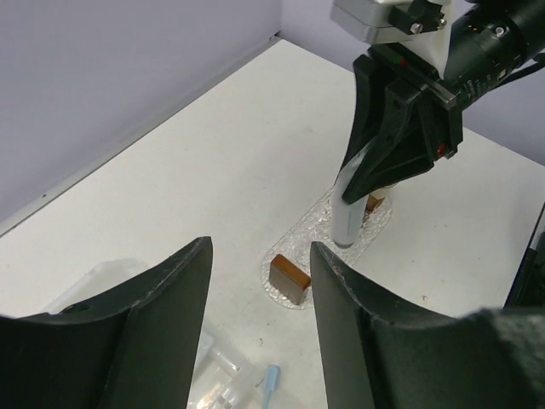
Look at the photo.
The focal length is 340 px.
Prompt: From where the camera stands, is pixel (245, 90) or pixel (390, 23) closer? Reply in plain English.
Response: Looking at pixel (245, 90) and pixel (390, 23), the camera sits closer to pixel (390, 23).

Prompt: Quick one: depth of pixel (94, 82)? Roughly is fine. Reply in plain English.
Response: From the viewpoint of this photo, pixel (94, 82) is 22 inches away.

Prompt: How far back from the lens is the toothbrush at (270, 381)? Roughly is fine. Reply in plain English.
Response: The camera is separated from the toothbrush at (270, 381) by 16 inches.

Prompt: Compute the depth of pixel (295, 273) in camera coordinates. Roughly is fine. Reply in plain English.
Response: Pixel (295, 273) is at a depth of 18 inches.

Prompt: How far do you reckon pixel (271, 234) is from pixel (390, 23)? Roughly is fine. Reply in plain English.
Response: The Euclidean distance from pixel (271, 234) to pixel (390, 23) measures 17 inches.

